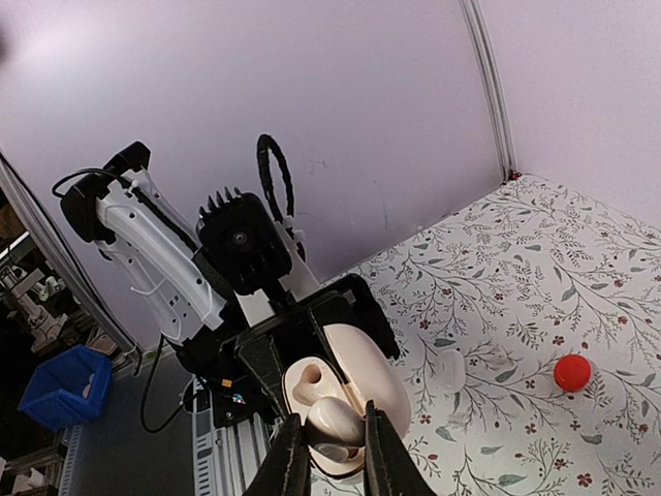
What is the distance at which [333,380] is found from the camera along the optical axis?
12.7cm

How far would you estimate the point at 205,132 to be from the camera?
1.981ft

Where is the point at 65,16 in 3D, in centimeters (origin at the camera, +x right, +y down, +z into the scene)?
(-49.0, -42.4, 42.1)

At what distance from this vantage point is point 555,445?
293 mm

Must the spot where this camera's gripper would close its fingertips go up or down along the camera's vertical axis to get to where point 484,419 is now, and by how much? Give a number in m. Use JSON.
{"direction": "down", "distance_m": 0.156}

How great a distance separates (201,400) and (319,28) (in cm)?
71.6

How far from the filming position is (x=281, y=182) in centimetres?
68.7

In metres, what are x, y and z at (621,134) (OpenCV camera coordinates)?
(0.509, -0.195, 0.452)

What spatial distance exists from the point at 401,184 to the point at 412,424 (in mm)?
518

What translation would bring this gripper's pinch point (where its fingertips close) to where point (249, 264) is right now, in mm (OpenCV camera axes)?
(-44, -43, 86)

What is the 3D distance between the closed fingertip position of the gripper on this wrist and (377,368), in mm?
25

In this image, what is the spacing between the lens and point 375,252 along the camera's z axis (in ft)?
2.680

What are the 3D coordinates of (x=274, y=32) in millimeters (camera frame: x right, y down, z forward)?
(-105, -391, 560)

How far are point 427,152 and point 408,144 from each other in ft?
0.170

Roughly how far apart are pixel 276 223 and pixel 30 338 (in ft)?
4.505

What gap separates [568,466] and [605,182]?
0.531 m

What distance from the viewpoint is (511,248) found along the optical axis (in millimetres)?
585

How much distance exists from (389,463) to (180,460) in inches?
21.78

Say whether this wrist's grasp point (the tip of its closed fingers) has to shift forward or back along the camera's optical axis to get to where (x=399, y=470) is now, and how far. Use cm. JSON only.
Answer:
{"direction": "back", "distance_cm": 3.1}

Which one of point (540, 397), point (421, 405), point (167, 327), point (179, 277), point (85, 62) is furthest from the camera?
point (85, 62)

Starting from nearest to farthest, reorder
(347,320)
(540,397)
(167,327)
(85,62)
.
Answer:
(347,320) → (540,397) → (167,327) → (85,62)

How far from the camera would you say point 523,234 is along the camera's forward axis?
60.0cm

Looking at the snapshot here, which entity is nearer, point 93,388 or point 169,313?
point 169,313

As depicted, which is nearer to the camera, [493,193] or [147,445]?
[147,445]

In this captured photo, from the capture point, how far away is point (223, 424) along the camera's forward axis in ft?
1.607

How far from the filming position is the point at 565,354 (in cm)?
37.6

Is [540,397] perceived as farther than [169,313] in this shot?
No
